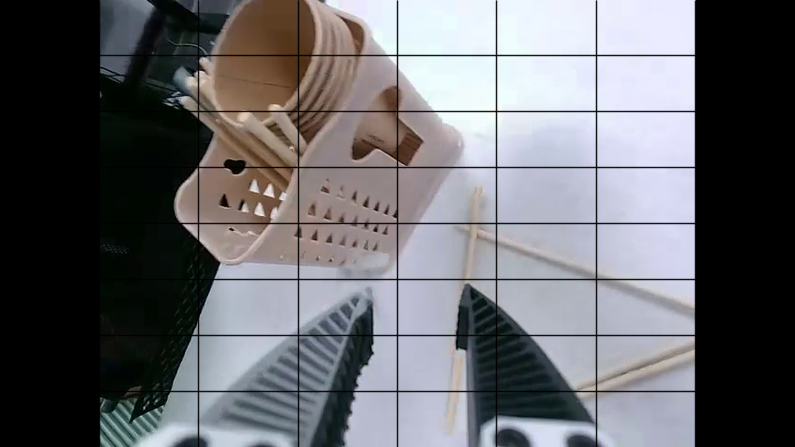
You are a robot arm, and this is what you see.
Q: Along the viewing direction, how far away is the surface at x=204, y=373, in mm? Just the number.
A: 429
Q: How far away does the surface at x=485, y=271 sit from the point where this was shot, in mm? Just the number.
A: 305
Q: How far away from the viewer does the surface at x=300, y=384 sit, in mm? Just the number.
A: 89
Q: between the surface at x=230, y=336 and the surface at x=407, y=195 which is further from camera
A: surface at x=230, y=336
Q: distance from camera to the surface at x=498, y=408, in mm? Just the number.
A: 82
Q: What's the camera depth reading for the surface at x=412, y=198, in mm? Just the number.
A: 316
